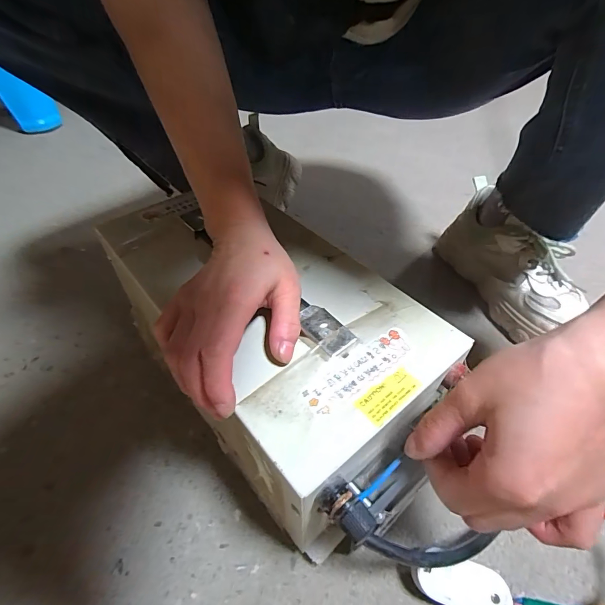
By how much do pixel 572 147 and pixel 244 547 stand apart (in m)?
0.418

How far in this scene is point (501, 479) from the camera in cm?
14.5

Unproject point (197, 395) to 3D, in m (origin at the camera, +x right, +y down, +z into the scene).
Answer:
(-0.061, 0.054, 0.210)

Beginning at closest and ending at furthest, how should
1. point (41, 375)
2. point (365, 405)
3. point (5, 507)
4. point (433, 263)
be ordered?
1. point (365, 405)
2. point (5, 507)
3. point (41, 375)
4. point (433, 263)

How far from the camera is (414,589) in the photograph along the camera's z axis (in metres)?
0.255

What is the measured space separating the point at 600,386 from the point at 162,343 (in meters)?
0.224

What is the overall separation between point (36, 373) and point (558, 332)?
0.465 metres

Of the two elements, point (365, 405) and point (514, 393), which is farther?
point (365, 405)

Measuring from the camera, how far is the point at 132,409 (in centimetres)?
35.7

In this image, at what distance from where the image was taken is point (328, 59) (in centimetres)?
39.1

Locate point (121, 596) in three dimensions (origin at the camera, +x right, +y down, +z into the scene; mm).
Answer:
(-128, 208, 257)

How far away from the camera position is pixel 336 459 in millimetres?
188

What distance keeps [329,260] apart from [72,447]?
288 millimetres

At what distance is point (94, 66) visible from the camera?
299mm

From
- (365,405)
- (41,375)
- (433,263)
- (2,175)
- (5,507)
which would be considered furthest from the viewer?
(2,175)

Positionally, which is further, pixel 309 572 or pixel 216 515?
pixel 216 515

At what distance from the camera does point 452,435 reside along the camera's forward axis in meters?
0.175

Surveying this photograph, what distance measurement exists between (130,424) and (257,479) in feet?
0.479

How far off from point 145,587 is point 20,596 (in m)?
0.086

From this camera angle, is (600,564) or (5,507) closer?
(600,564)

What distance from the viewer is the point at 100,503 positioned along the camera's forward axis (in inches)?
11.78

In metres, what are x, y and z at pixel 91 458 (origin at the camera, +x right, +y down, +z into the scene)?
(-0.189, 0.140, 0.325)

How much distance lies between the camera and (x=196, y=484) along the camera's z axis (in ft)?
1.013
